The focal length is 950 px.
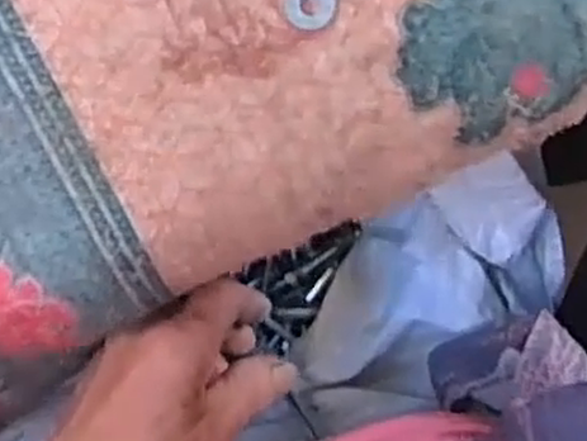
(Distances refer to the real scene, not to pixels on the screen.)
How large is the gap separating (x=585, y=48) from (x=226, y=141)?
5.76 inches

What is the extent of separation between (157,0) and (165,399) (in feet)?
0.490

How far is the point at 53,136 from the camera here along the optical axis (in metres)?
0.335

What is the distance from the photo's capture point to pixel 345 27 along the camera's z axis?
353mm

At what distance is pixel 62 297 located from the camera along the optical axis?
341 millimetres

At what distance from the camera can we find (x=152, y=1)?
341 millimetres

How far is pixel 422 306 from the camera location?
1.766 ft

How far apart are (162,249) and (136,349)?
5.2cm

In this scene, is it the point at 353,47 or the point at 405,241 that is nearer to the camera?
the point at 353,47

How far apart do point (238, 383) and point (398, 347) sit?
0.181 meters

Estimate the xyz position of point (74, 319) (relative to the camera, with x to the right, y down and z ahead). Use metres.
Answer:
(-0.080, 0.036, 0.349)

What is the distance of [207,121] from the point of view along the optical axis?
34.3 centimetres

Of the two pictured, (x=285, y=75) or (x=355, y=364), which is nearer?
(x=285, y=75)

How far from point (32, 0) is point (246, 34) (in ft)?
0.252

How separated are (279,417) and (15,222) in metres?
0.266

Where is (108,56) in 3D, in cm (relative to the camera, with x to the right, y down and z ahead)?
(-6.6, -5.9, 33.9)

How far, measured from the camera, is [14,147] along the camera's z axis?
33.3 centimetres

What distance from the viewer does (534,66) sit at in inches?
14.41

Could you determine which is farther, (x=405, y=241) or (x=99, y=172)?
(x=405, y=241)

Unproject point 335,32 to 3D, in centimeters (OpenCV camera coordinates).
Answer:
(1.6, -7.0, 35.2)

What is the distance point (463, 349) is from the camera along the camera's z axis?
519mm
